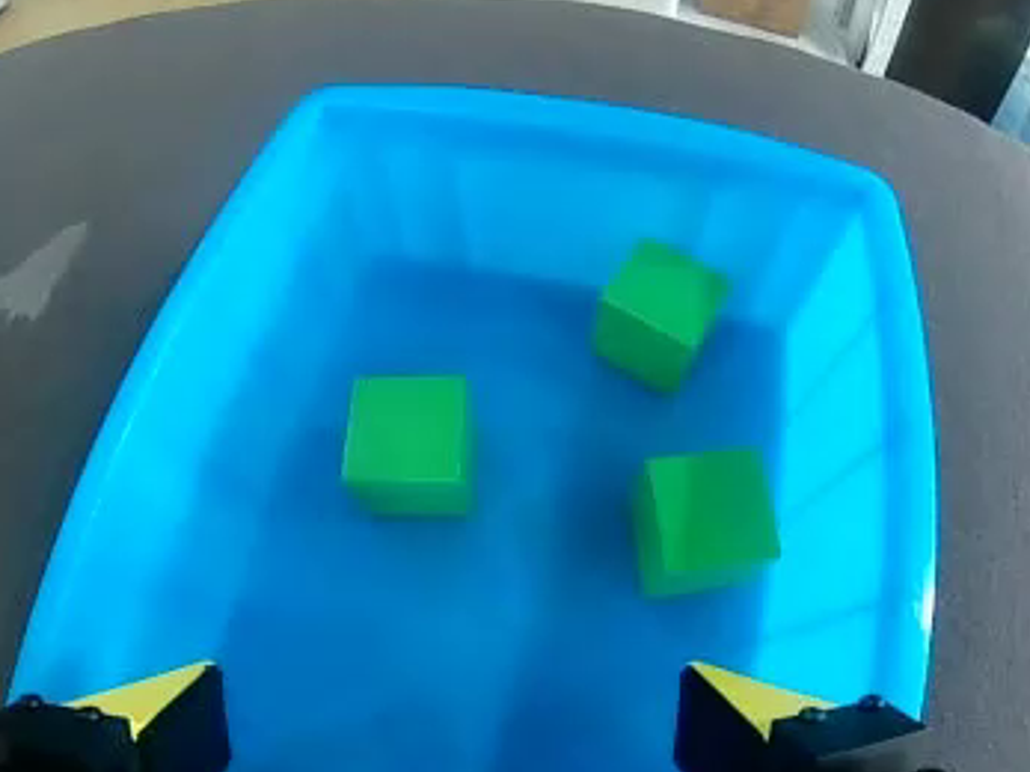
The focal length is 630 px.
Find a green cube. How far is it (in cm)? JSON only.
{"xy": [411, 432], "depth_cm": 15.3}
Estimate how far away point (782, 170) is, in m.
0.14
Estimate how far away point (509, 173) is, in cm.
16.6
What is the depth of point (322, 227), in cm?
18.1
